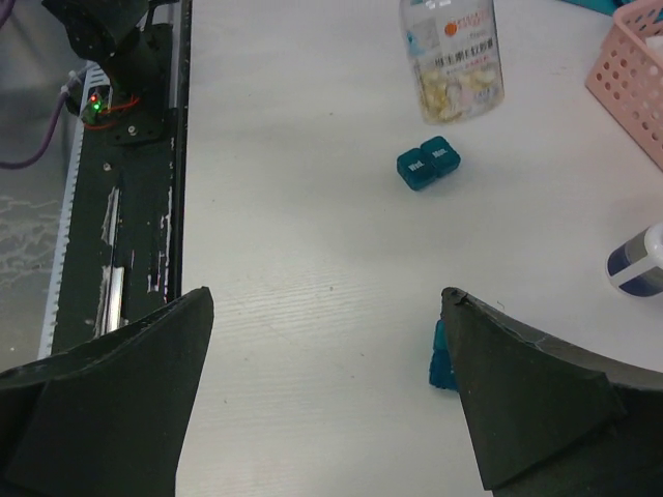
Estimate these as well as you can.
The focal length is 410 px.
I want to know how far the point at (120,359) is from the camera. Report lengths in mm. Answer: The point at (120,359) sits about 85 millimetres away.
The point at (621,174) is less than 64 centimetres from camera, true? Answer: yes
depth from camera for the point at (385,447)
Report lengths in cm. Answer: 33.7 centimetres from the camera.
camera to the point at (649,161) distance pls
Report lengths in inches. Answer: That's 16.5 inches.
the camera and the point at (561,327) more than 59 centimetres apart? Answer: no
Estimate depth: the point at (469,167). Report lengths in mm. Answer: Approximately 433 millimetres.
